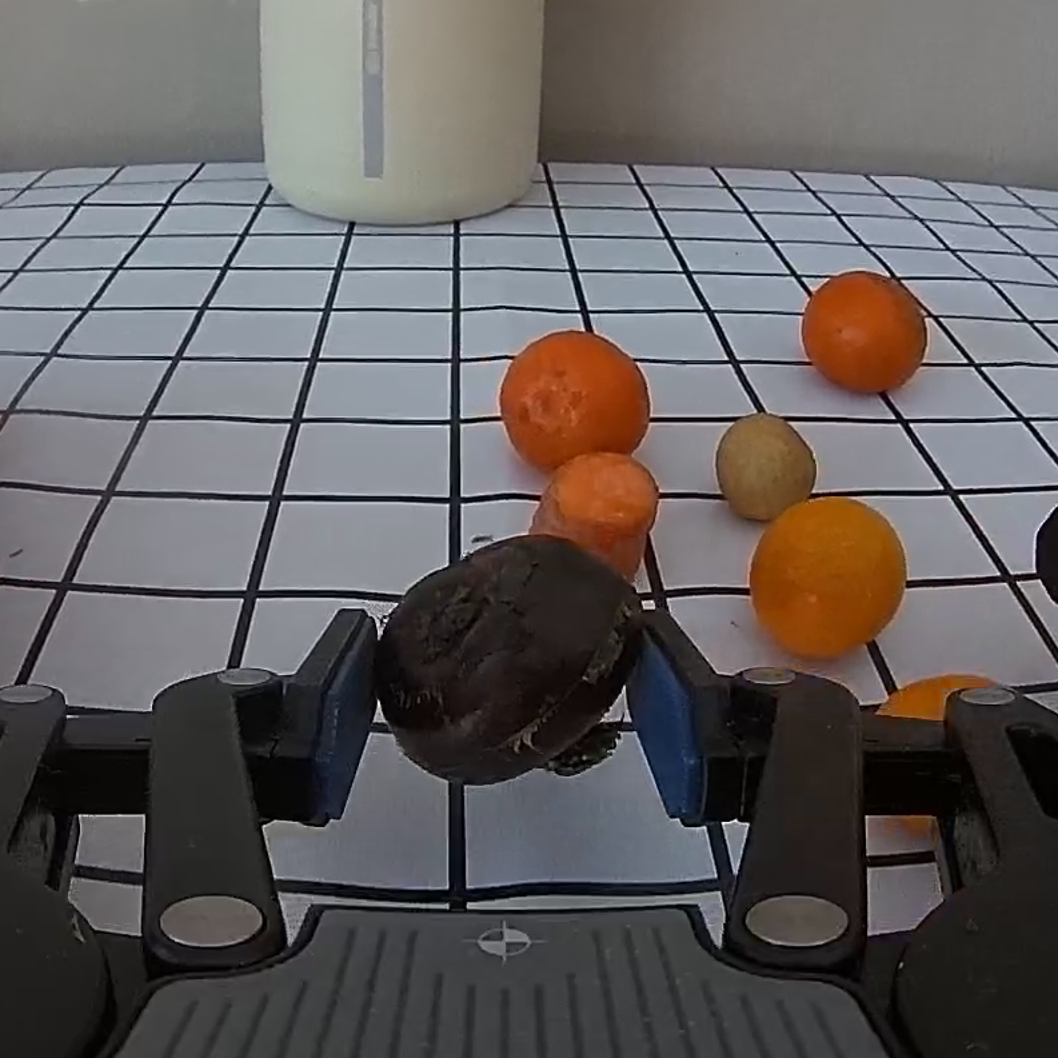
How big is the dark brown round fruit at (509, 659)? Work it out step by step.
Actual span: about 3.9 cm
Edge pixels: (384, 713), (640, 604)
Apparent span = sqrt((640 - 384)^2 + (713 - 604)^2) = 278 px
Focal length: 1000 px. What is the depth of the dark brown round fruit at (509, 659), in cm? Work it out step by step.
Depth = focal length * actual span / apparent span = 1000 * 3.9 / 278 = 14.0 cm
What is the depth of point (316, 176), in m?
0.426
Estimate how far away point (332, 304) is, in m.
0.362
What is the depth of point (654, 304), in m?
0.371
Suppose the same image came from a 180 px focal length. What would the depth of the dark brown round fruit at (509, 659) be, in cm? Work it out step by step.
Depth = focal length * actual span / apparent span = 180 * 3.9 / 278 = 2.5 cm
